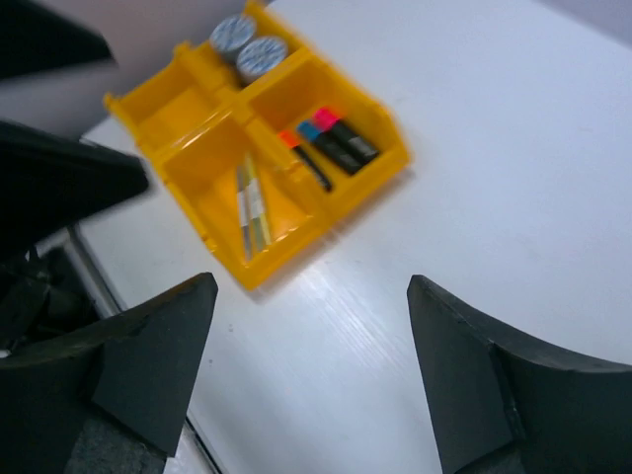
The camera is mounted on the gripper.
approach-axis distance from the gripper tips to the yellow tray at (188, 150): 11.2 inches
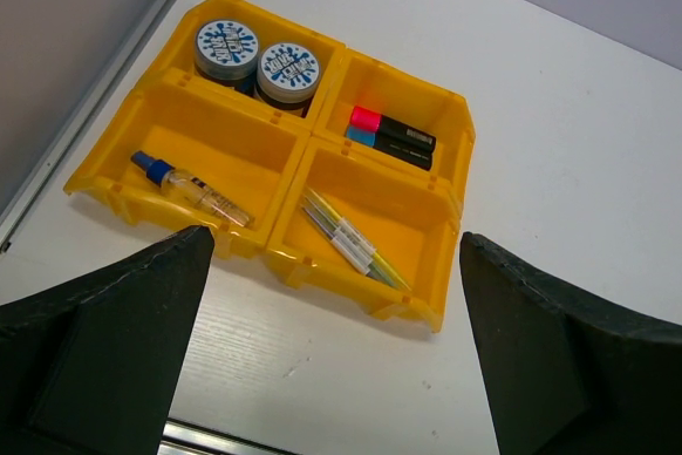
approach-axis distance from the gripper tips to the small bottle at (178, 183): 7.3 inches
